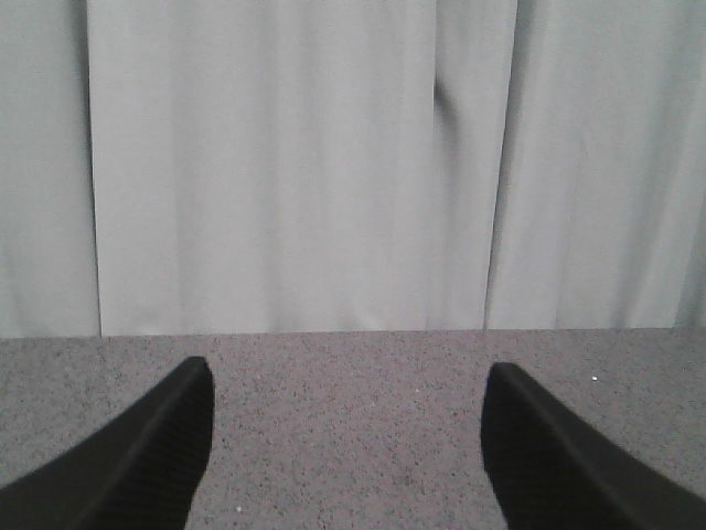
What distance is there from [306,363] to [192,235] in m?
0.177

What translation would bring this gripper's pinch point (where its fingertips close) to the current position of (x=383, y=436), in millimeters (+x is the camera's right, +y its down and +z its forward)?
(26, 132, 349)

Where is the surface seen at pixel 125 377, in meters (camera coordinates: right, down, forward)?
(-0.218, 0.127, 0.521)

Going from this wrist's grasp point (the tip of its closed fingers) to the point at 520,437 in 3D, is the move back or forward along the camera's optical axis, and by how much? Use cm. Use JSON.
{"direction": "back", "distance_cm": 2.0}

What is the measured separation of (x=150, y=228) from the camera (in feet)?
1.810

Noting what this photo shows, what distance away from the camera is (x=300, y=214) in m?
0.602

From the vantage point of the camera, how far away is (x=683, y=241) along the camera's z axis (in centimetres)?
65.9

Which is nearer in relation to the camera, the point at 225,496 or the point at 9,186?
the point at 225,496

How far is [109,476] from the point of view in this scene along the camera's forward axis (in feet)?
0.228

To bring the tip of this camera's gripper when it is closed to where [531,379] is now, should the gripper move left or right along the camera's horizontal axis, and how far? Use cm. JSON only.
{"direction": "right", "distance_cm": 3.5}

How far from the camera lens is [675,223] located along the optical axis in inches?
25.52

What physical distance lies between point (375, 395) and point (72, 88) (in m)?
0.402

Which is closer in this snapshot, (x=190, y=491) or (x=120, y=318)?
(x=190, y=491)

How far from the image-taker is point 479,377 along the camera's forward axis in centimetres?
56.0

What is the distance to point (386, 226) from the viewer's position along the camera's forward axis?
0.606 meters

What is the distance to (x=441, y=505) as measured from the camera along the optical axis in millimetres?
401

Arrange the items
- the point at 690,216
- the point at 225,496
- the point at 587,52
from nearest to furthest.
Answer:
the point at 225,496 < the point at 587,52 < the point at 690,216

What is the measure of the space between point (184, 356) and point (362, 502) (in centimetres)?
25.3

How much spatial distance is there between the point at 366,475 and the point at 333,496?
3.4 cm

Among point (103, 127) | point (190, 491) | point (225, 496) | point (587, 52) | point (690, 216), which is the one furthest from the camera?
point (690, 216)

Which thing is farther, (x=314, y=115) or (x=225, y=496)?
(x=314, y=115)

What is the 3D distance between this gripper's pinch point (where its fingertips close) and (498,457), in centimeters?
3.1

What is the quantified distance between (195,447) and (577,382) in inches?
21.26

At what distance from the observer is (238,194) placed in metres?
0.564

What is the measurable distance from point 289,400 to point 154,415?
1.432ft

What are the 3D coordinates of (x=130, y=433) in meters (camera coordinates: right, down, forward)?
(-0.033, 0.028, 0.080)

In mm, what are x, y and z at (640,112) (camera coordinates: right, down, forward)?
(323, -148, 619)
